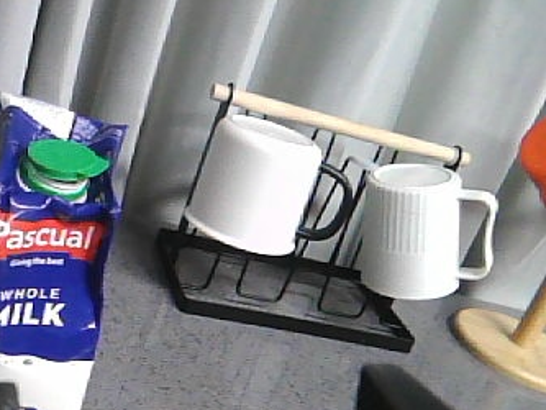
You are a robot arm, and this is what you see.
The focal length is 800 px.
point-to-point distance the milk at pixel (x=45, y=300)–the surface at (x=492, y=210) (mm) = 437
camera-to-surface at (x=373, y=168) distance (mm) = 712
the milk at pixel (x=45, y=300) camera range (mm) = 345
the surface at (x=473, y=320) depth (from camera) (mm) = 853
